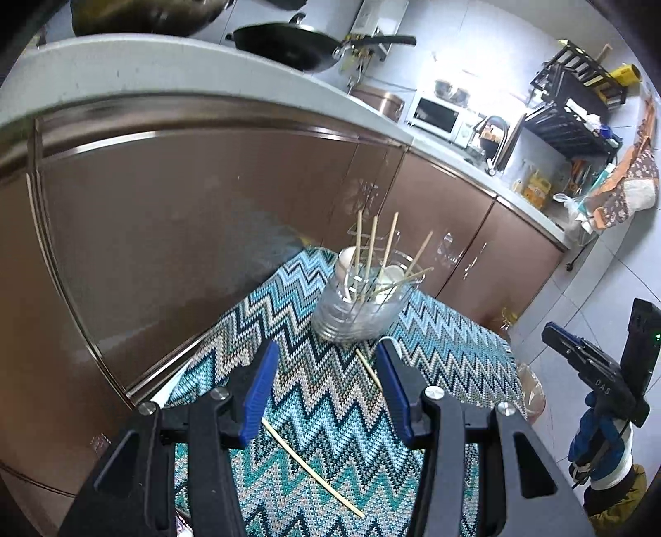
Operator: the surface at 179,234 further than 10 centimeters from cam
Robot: yes
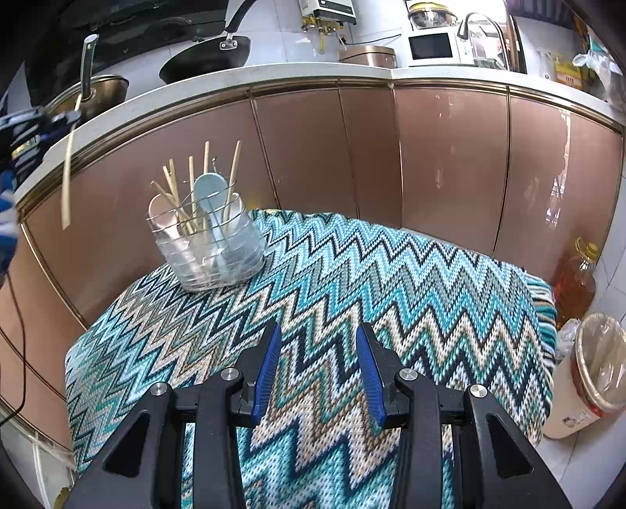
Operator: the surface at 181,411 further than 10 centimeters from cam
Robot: no
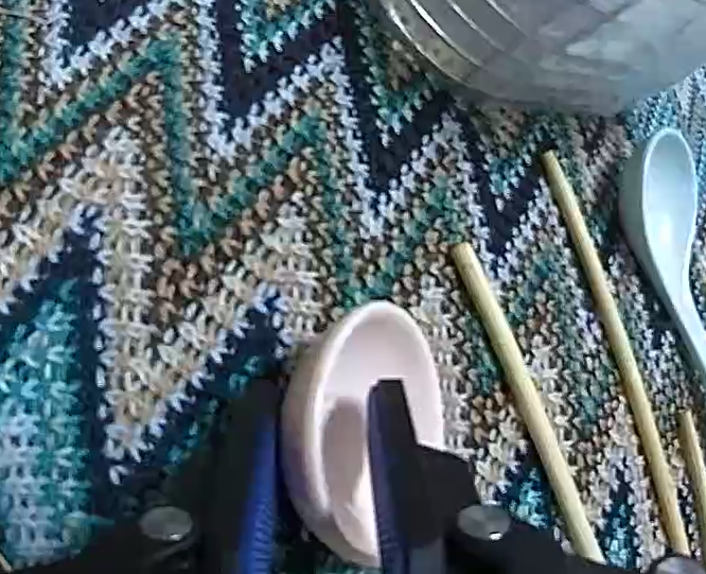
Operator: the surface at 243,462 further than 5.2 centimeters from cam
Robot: yes
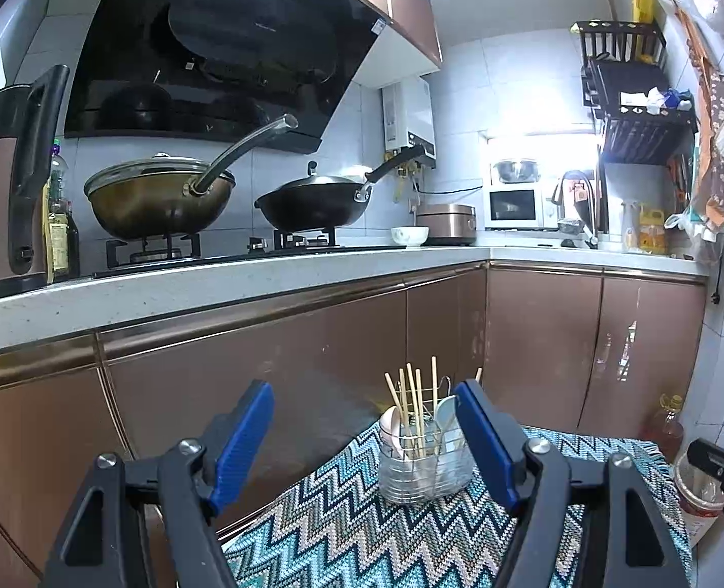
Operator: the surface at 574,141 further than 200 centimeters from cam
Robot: no
